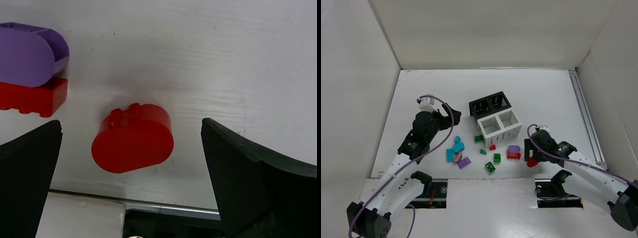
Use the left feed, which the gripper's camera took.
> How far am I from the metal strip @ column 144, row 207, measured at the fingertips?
13.9 centimeters.
